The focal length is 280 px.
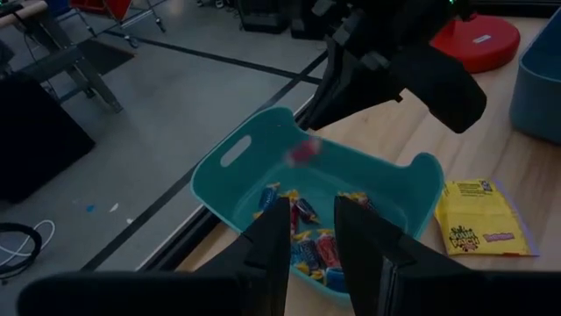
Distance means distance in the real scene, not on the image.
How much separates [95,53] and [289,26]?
2.378m

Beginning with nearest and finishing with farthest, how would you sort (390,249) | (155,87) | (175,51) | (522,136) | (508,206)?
(390,249), (508,206), (522,136), (155,87), (175,51)

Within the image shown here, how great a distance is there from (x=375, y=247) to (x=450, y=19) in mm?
203

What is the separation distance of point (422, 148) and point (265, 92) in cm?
176.1

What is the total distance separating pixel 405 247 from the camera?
6.5cm

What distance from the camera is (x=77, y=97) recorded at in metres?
2.621

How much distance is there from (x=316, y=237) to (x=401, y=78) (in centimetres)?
17.1

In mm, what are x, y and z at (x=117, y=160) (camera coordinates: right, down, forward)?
(-1086, -2, 1852)

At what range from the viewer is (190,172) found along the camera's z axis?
5.335ft

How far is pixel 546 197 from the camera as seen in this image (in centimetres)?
26.8

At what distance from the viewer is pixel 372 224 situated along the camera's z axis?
0.260 feet

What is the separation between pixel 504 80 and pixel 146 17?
4.177 m

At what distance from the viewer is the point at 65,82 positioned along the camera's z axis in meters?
2.742

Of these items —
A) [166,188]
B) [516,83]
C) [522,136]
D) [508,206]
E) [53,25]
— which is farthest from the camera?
[53,25]

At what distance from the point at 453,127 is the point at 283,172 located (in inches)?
8.22

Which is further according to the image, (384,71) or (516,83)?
(516,83)

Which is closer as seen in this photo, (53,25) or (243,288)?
(243,288)

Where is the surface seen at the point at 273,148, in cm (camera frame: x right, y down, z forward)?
(-1.1, -1.4, 34.5)

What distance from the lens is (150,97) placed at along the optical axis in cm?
233.1

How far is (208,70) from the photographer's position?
2.447 m

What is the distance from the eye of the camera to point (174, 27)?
11.096 ft

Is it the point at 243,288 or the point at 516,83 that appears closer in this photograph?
the point at 243,288

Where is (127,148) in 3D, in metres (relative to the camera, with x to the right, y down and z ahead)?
(-1.049, -0.079, 1.912)
